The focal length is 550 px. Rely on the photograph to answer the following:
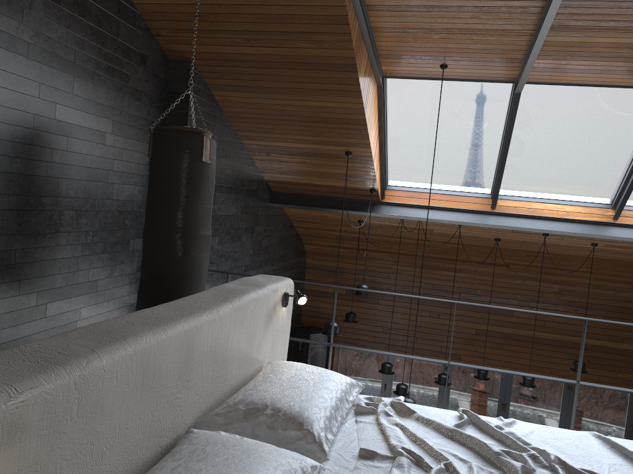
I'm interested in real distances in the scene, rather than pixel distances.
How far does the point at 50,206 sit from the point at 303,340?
2.16 m

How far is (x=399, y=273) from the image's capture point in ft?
28.9

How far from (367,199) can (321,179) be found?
2.20 ft

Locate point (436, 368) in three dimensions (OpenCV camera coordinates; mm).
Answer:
(2010, 2236, 9210)

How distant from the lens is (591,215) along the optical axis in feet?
20.2

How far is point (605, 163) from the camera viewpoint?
579cm

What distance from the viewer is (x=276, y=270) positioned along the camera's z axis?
7.52 metres

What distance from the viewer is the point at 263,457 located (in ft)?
5.32

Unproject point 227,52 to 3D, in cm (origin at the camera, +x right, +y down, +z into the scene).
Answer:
(-70, -145, 433)

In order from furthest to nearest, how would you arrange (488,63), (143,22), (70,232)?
(488,63) → (143,22) → (70,232)

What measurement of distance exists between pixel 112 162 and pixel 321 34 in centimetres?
175

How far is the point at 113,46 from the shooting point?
3.78 m

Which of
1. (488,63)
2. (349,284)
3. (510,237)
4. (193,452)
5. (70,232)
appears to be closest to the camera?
(193,452)

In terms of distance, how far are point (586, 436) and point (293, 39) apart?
3.16 m

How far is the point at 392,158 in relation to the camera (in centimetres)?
641

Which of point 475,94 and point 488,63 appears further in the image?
point 475,94

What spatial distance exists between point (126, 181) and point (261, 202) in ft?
8.46

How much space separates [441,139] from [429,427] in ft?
13.8

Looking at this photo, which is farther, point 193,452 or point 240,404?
point 240,404

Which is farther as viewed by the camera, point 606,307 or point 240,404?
point 606,307

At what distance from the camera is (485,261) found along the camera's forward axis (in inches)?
321

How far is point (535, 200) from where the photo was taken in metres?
6.34

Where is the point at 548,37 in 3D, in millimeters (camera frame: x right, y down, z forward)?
(1776, -1521, 4206)
